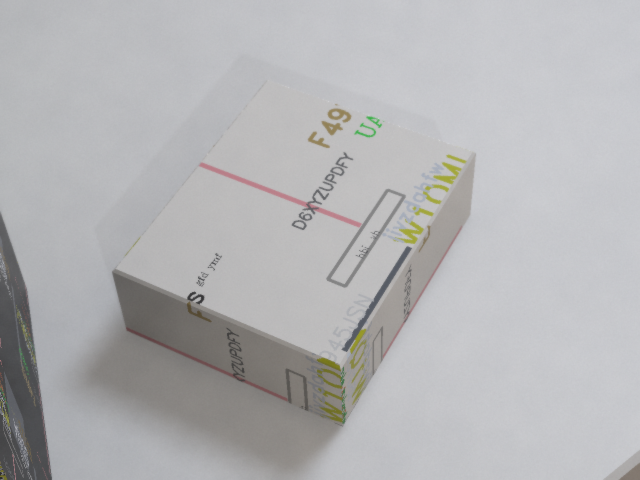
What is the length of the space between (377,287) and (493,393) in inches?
1.74

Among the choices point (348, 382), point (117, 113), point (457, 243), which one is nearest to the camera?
point (348, 382)

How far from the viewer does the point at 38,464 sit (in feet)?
0.983

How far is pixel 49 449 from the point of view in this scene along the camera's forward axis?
0.328 metres

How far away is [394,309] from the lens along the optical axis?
0.335 meters

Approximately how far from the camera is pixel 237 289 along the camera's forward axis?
0.325 metres

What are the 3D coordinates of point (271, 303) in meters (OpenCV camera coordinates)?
(-0.012, 0.016, 0.322)

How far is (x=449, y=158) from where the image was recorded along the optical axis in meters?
0.352

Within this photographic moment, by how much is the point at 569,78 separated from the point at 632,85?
0.020 meters

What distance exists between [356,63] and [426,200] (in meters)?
0.093

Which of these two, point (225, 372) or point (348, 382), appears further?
point (225, 372)

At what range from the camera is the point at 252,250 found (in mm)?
333

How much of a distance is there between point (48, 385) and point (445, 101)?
157 mm

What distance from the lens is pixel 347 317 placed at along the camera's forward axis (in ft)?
1.043

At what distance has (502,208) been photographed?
1.238ft

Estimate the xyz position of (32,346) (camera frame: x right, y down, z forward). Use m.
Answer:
(-0.079, 0.029, 0.343)

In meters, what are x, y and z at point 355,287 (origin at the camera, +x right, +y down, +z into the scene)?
(0.009, 0.012, 0.324)

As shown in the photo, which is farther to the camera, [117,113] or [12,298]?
[117,113]

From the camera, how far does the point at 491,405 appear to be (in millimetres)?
333

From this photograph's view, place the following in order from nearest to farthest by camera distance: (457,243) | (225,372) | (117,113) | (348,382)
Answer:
(348,382)
(225,372)
(457,243)
(117,113)

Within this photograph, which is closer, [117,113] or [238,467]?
[238,467]

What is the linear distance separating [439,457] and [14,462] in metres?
0.114

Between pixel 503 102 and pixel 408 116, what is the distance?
32 mm
